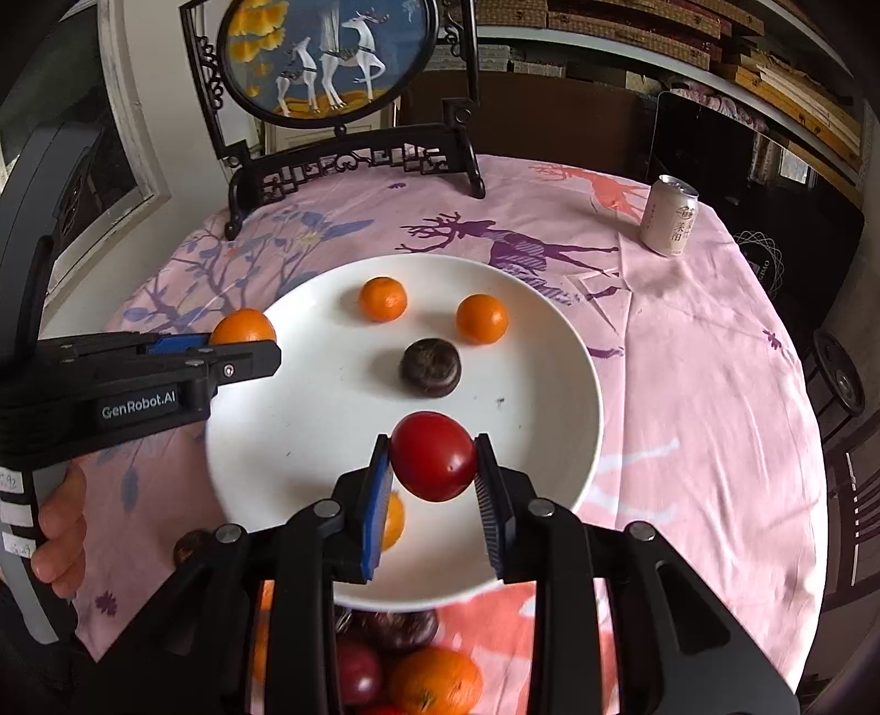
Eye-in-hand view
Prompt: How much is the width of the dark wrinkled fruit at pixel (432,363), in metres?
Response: ~0.039 m

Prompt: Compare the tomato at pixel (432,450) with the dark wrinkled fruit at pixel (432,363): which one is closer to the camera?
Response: The tomato

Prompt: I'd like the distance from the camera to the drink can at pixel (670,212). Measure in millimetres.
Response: ~286 mm

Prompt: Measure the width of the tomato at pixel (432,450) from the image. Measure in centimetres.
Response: ~3.1 cm

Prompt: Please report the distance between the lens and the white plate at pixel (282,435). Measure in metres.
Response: ~0.209 m

